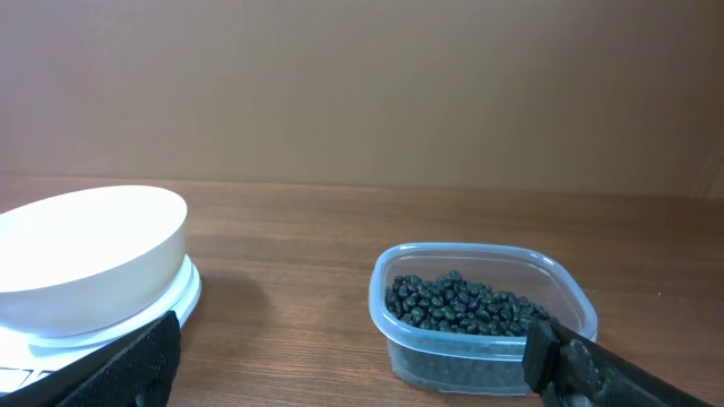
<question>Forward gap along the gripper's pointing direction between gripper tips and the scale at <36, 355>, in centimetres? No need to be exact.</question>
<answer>About 13 cm along the axis.</answer>
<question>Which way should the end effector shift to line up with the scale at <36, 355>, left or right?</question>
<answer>From what I can see, left.</answer>
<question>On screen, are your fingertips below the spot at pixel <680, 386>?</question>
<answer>Nope.</answer>
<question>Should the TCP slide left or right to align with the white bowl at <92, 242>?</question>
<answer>Left, I think.</answer>
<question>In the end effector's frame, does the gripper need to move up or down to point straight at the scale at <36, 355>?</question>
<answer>In the gripper's own frame, the vertical direction toward the scale at <36, 355> is down.</answer>
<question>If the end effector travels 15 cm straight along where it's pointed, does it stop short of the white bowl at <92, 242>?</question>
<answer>Yep.</answer>
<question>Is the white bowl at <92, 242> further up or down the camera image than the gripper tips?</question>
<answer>In the camera image, the white bowl at <92, 242> appears further up.</answer>
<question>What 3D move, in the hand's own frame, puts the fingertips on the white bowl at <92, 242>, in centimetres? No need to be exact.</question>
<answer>Shift 27 cm to the left, 12 cm down and 24 cm forward.</answer>
